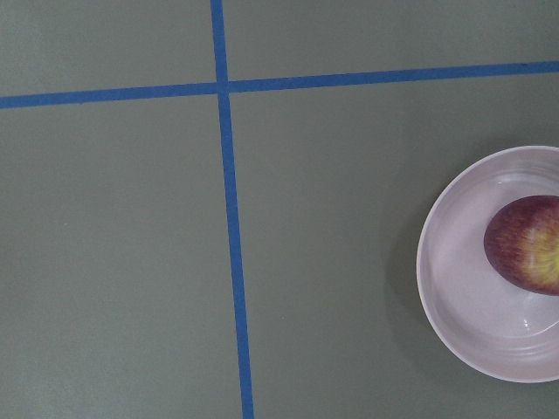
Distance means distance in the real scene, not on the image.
Input: How far does the spot at pixel (455,340) sit from the spot at pixel (30,233)?
Output: As the crow flies, the spot at pixel (30,233) to the spot at pixel (455,340) is 37.7 cm.
Input: How far does the spot at pixel (157,399) sit from the spot at pixel (259,115)?
Output: As the crow flies, the spot at pixel (259,115) to the spot at pixel (157,399) is 26.7 cm.
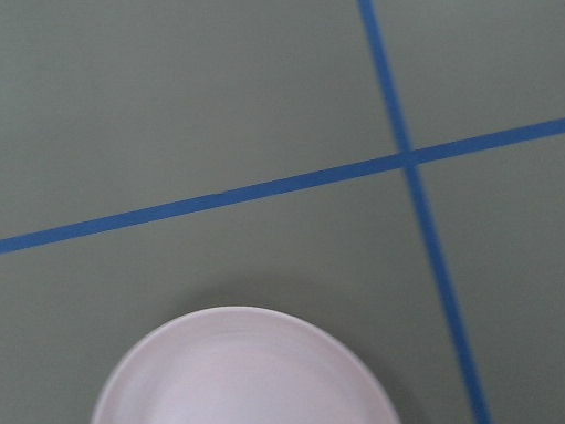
Input: How far does the spot at pixel (243,399) sit from the spot at pixel (490,310)?
Output: As the crow flies, the spot at pixel (490,310) to the spot at pixel (243,399) is 17.4 cm.
Input: How far does the spot at pixel (296,21) sit from the spot at pixel (558,27)?
Output: As the crow flies, the spot at pixel (558,27) to the spot at pixel (296,21) is 18.2 cm.
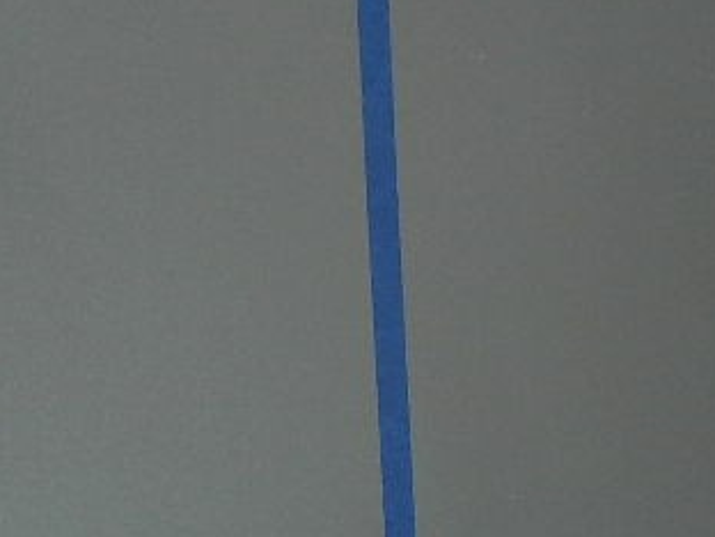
Input: How far does the spot at pixel (207,478) sit from the spot at pixel (266,200)?
Output: As the crow flies, the spot at pixel (266,200) to the spot at pixel (207,478) is 9.2 cm.
Input: How far does the spot at pixel (351,166) sit from the spot at pixel (58,469)?
Output: As the crow flies, the spot at pixel (58,469) to the spot at pixel (351,166) is 13.6 cm.
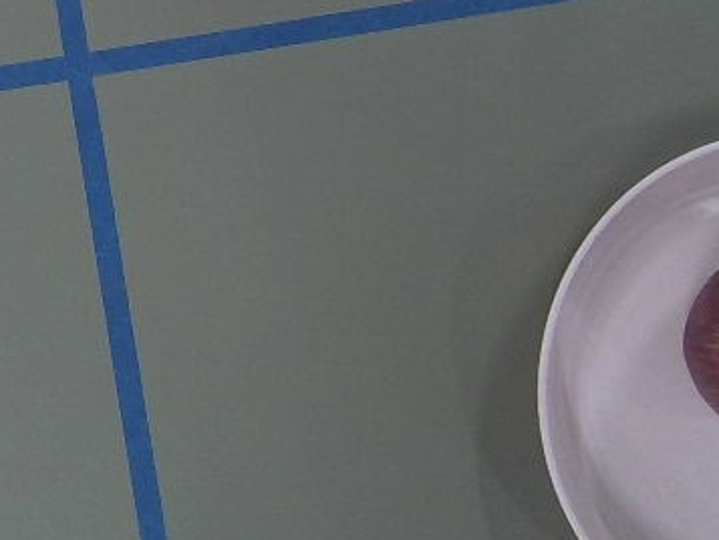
Input: How far does the spot at pixel (291,9) sit from the spot at pixel (524,83)?
Output: As the crow flies, the spot at pixel (524,83) to the spot at pixel (291,9) is 9.9 cm.
Input: How far does the spot at pixel (341,105) sit from the spot at pixel (31,99)?
Output: As the crow flies, the spot at pixel (31,99) to the spot at pixel (341,105) is 12.3 cm.
